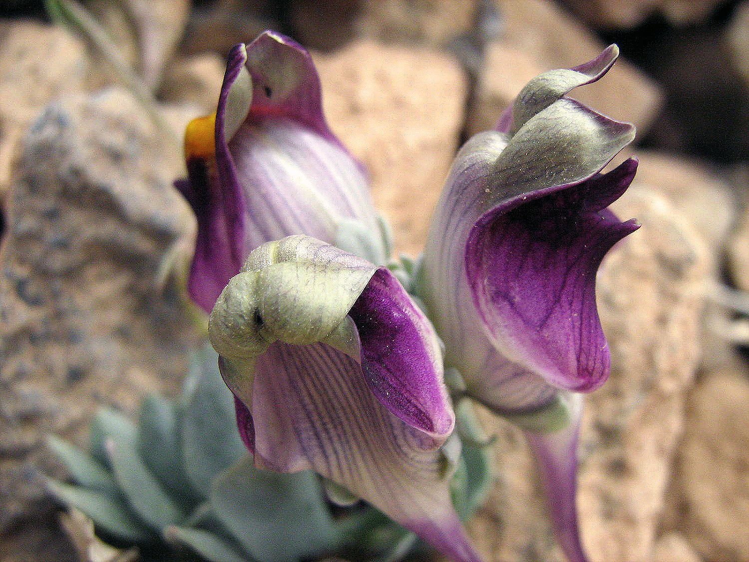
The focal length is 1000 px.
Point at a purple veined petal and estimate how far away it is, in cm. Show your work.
Pixel: (486, 202)
Endpoints: (446, 359), (567, 100)
Apparent span = sqrt((567 - 446)^2 + (359 - 100)^2) = 286 px
Real span: about 1.3 cm
Depth = focal length * real span / apparent span = 1000 * 1.3 / 286 = 4.5 cm
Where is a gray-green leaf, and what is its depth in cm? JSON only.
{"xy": [103, 511], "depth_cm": 6.2}
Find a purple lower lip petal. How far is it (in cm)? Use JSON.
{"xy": [549, 277], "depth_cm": 4.5}
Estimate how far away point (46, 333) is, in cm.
7.5
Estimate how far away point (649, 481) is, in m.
0.075
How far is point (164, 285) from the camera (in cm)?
8.0
